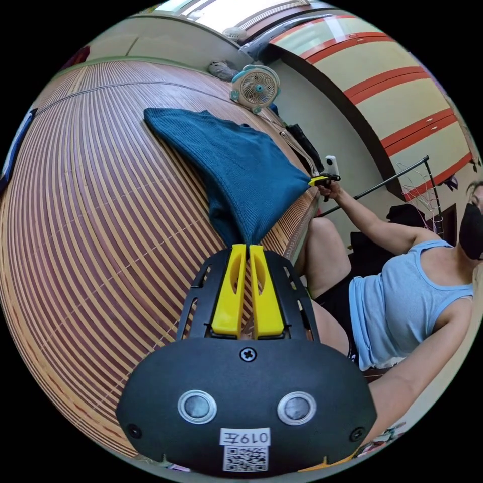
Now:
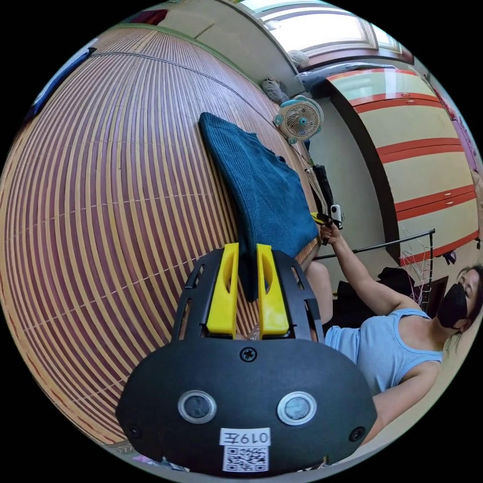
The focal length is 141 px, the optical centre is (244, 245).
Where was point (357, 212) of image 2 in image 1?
[347, 160]
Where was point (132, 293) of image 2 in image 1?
[118, 283]
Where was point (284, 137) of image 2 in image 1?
[246, 109]
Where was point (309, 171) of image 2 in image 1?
[284, 133]
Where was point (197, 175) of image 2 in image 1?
[155, 164]
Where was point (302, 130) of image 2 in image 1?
[262, 97]
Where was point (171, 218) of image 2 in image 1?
[139, 207]
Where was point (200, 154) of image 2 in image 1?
[155, 146]
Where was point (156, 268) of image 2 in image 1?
[135, 255]
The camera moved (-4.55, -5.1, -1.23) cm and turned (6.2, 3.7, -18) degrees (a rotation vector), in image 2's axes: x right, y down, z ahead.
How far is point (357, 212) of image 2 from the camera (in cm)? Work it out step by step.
Same point in image 1: (347, 160)
Lens distortion: too large to triangulate
Depth by eye ~ 171.4 cm
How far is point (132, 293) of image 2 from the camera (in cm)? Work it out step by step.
Same point in image 1: (118, 283)
Lens distortion: too large to triangulate
Depth by eye ~ 13.5 cm
